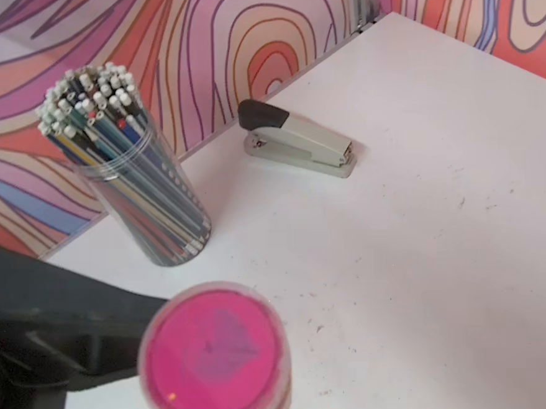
**Question:** Regardless of apparent size in the photo, which is smaller, the grey stapler or the pink paint jar?
**Answer:** the pink paint jar

**Question:** In this photo, which way must the grey stapler travel vertically to reach the pink paint jar: up or down?
**Answer:** down

**Question:** To be at the pink paint jar, must the grey stapler go farther from the camera or closer to it?
**Answer:** closer

